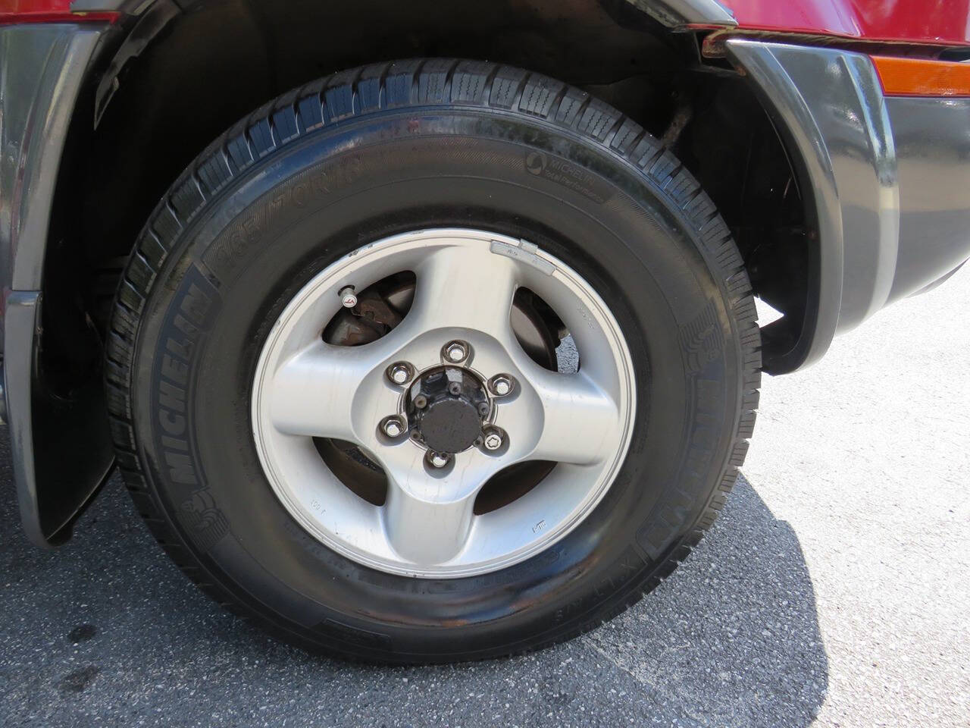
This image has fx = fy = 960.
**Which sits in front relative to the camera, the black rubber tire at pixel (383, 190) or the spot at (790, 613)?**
Going with the black rubber tire at pixel (383, 190).

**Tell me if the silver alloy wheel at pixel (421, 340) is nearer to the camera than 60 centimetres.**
no

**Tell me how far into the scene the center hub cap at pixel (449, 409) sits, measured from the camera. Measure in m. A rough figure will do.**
I'd say 1.12 metres.

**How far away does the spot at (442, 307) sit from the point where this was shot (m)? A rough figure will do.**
The spot at (442, 307) sits about 1.09 metres away.

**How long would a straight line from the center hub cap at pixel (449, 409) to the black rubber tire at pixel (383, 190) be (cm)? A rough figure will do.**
Close to 26 centimetres.

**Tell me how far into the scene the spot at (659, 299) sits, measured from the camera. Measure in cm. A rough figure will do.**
Around 109 centimetres.

